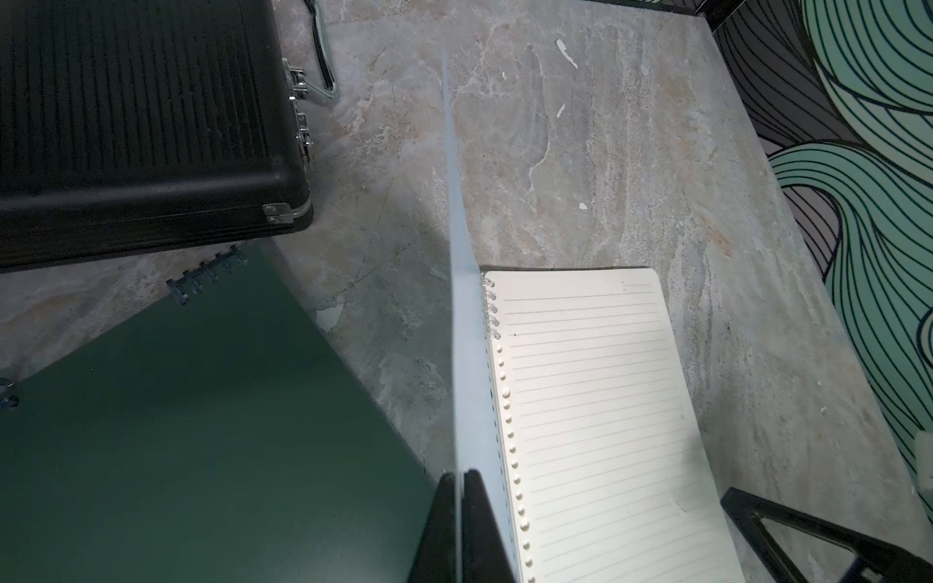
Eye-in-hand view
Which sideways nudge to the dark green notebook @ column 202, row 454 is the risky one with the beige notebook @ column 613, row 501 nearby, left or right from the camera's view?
right
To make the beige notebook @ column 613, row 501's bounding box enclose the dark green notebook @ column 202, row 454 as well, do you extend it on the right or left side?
left
